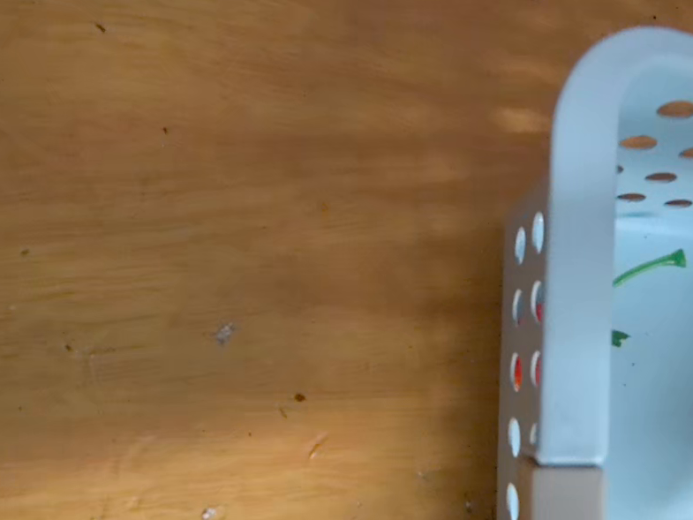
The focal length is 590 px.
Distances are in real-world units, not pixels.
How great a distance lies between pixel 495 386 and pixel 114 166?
4.42 inches

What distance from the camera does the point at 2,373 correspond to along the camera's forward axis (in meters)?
0.17

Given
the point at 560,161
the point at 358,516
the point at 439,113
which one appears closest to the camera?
the point at 560,161

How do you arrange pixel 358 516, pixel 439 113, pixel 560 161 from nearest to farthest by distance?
pixel 560 161 < pixel 358 516 < pixel 439 113

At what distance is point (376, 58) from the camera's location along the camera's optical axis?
0.18 metres

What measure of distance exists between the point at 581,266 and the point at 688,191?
8.1cm

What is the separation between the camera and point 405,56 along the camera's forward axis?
18.5 cm

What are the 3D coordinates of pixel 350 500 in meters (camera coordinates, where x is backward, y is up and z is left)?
(-0.163, -0.060, -0.002)

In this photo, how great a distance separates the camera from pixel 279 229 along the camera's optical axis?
175 mm

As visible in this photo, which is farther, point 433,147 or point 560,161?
point 433,147

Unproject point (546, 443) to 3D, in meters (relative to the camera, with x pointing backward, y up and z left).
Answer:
(-0.079, -0.024, -0.028)

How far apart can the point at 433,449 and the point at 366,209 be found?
0.218 feet

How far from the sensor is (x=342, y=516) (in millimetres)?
163

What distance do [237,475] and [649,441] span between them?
0.11 m

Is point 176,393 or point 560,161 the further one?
point 176,393

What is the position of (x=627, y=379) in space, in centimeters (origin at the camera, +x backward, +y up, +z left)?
(-16.0, -3.3, -8.2)

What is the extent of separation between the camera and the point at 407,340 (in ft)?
0.56

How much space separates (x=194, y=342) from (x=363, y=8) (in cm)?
10.1

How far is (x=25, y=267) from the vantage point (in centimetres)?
17.1

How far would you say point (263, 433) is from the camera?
0.17m

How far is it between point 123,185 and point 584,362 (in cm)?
13.2

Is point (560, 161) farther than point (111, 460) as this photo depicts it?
No

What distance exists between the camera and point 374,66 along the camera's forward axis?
184mm
